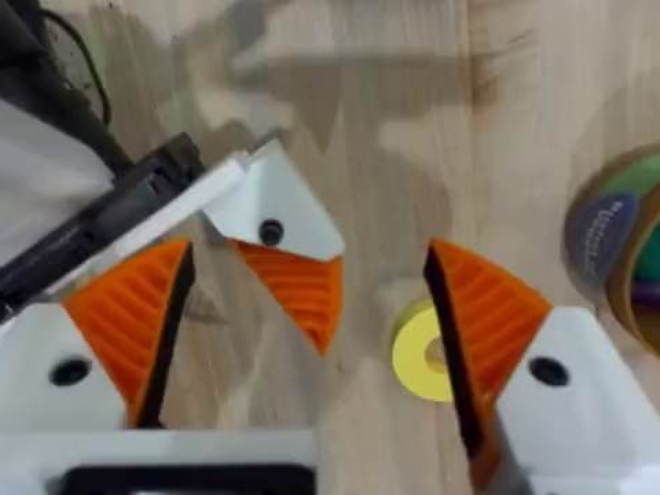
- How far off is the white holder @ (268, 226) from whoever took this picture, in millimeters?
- 209 mm
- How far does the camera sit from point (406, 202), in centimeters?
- 38.9 cm
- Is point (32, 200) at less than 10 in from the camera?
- yep
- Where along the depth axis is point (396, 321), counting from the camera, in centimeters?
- 42.0 cm
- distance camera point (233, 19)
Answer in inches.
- 13.5 in
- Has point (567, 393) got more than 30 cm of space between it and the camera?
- nope
